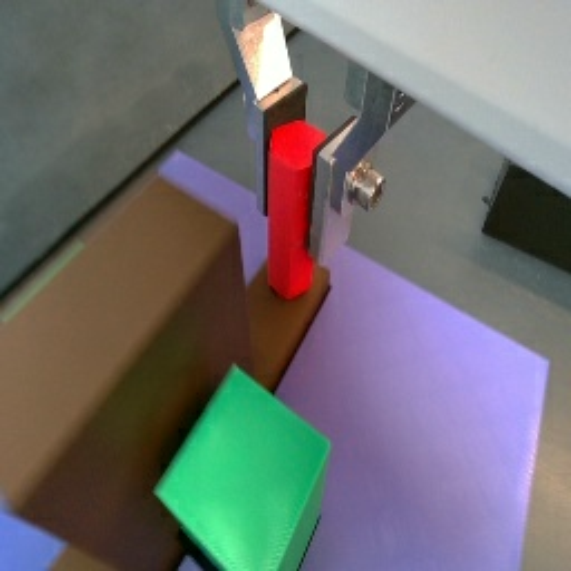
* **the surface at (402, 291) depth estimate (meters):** 0.175
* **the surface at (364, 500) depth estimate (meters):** 0.128
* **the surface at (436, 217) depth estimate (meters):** 0.278
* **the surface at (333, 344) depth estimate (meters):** 0.161
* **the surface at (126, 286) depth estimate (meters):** 0.076
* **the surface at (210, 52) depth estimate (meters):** 0.364
